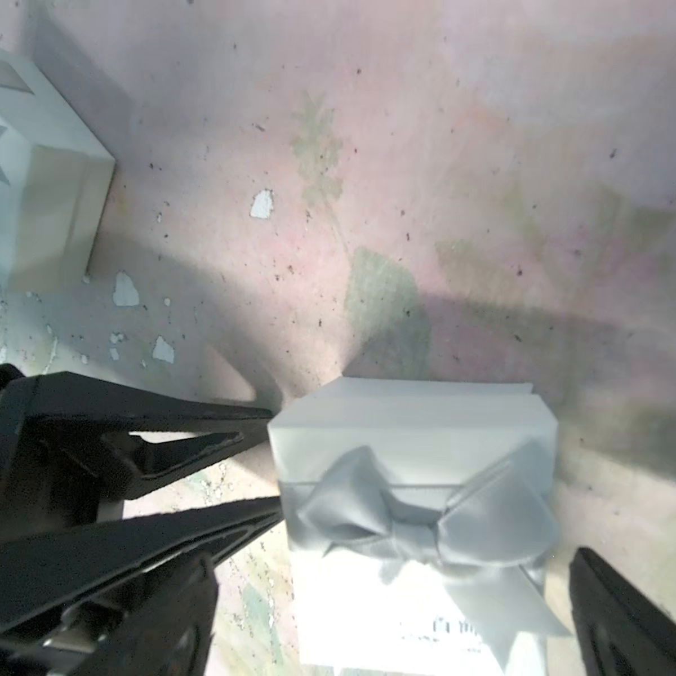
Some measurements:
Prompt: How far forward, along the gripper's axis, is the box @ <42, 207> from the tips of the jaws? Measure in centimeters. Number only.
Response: 10.7

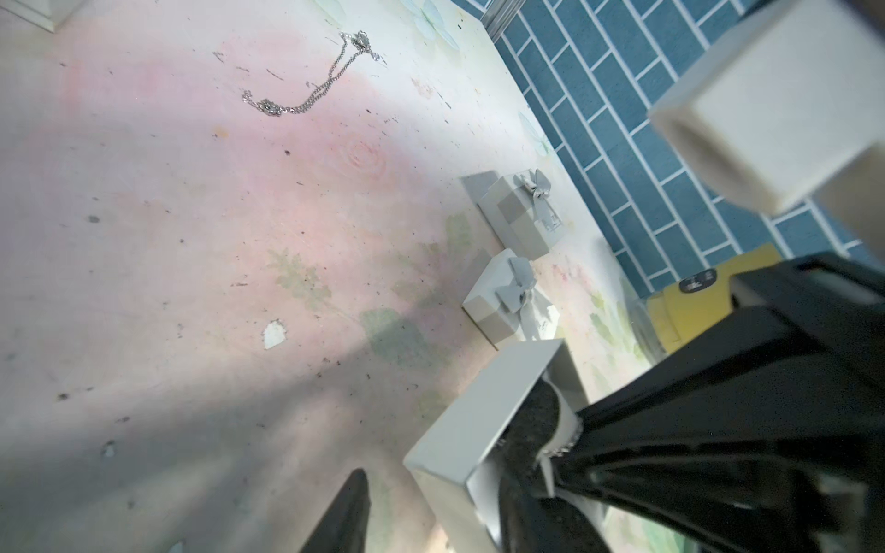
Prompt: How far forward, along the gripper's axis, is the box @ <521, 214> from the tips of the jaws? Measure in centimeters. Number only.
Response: 21.0

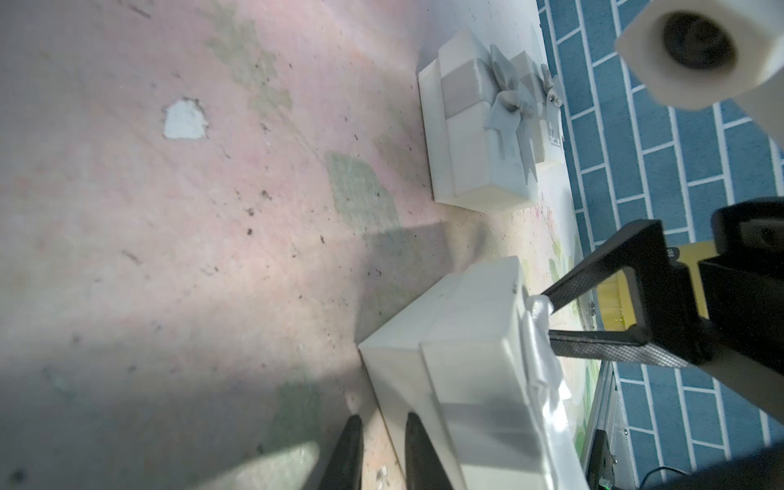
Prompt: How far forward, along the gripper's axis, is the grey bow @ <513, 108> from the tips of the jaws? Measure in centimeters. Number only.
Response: 9.9

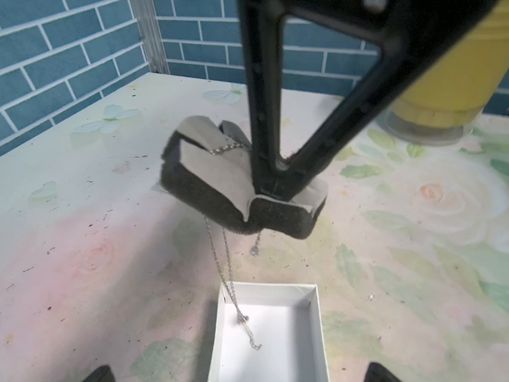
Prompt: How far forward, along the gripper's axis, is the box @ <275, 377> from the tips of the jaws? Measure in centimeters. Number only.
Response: 4.9

